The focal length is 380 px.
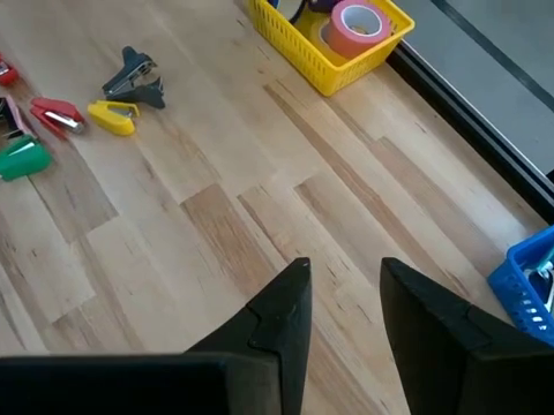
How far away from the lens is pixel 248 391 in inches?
1.68

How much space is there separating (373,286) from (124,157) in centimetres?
24.6

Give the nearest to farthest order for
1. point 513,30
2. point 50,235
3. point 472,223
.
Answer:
point 50,235, point 472,223, point 513,30

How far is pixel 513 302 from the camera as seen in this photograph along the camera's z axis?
0.941 feet

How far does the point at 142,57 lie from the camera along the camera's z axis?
362 millimetres

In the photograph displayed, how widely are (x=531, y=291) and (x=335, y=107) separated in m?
0.243

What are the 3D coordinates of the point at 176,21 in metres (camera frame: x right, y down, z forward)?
(-0.109, -0.203, 0.416)

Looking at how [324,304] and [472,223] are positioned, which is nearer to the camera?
[324,304]

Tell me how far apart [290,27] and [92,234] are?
25.2cm

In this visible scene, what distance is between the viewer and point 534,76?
5.314ft

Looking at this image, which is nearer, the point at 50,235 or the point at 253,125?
the point at 50,235

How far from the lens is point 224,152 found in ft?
1.158

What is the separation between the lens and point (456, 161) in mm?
362

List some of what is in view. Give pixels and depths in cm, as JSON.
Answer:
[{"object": "dark remover", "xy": [132, 75], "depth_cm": 36.2}]

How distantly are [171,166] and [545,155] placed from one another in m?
1.645

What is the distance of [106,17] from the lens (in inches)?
16.21

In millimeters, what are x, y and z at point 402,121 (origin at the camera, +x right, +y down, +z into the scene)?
(132, -90, 379)

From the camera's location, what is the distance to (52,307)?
0.292m
